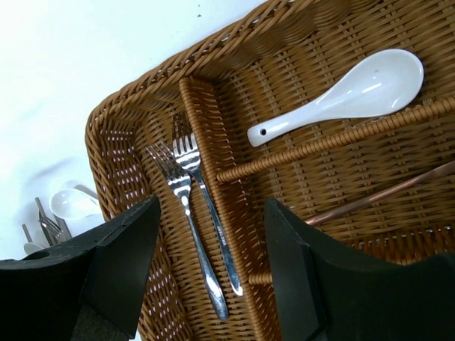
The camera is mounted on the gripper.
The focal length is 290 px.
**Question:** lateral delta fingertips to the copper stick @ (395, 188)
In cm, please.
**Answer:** Right 13.5 cm

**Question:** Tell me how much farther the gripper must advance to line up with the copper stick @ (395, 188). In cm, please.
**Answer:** 4.6 cm

